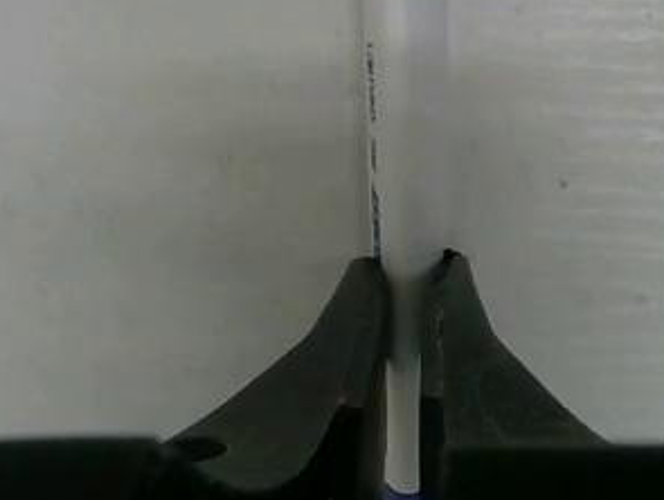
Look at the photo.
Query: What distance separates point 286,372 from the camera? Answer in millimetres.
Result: 97 mm
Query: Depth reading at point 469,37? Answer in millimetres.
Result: 142 mm
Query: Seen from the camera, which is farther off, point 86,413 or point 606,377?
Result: point 86,413
